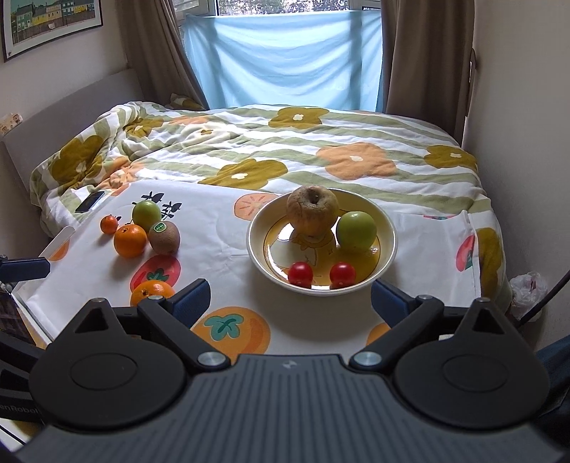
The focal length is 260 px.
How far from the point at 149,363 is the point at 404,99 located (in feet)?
5.107

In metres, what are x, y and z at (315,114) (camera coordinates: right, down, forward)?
(0.136, -0.507, 1.224)

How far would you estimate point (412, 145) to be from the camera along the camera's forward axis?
38.54 inches

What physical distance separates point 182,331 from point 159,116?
161.6cm

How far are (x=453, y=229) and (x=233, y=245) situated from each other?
1.126ft

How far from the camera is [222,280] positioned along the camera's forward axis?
336mm

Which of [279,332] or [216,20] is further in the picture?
[216,20]

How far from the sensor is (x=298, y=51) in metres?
1.388

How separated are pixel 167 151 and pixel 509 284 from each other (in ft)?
4.594

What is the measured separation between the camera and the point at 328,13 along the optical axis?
1188 mm

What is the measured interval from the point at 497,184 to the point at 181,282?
46.12 inches

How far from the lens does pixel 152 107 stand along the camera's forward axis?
144.2 cm

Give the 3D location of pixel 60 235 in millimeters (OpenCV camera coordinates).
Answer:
(-436, 32, 369)

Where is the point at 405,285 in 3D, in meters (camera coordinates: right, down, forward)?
(0.150, 0.084, 0.309)

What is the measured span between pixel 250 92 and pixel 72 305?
1647mm

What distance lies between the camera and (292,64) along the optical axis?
1451 millimetres

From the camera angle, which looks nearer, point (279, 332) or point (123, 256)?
point (279, 332)

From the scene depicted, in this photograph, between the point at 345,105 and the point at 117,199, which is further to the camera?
the point at 345,105

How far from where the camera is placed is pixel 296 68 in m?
1.462

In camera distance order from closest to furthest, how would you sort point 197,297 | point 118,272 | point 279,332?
point 197,297 < point 279,332 < point 118,272

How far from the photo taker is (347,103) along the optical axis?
152.8cm

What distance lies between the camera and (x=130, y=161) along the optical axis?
3.555 ft

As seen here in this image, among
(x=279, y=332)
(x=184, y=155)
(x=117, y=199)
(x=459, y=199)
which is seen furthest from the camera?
(x=184, y=155)
